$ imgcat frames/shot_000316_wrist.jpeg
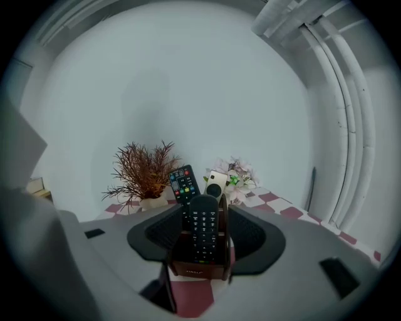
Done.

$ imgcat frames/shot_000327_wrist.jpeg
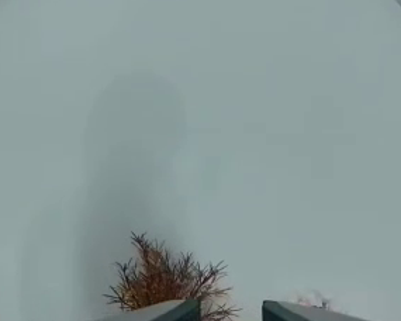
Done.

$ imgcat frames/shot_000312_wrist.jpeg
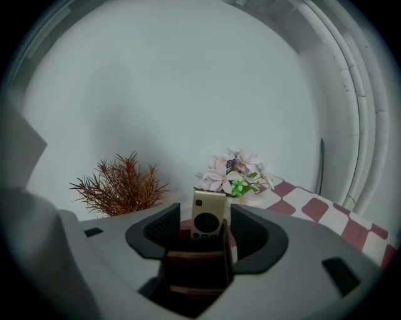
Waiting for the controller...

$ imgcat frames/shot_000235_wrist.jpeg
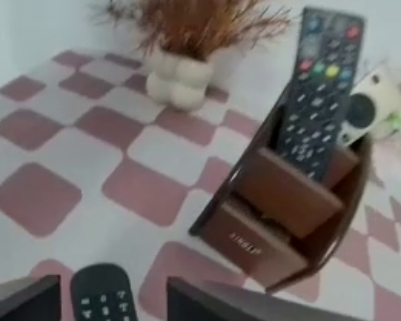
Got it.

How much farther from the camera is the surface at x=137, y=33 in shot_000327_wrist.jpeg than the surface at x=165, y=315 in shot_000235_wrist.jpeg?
423 mm
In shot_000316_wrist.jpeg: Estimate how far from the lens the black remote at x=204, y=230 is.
around 125 mm
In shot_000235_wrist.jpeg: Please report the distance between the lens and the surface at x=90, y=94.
around 334 mm
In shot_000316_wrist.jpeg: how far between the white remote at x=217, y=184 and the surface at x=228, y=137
around 268 mm
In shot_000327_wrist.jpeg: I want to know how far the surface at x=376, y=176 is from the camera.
around 447 mm
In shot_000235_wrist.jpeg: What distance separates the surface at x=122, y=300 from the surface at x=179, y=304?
around 88 mm
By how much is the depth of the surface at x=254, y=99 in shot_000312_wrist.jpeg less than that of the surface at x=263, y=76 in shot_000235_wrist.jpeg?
142 mm
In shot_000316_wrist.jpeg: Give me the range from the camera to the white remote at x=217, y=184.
around 218 mm
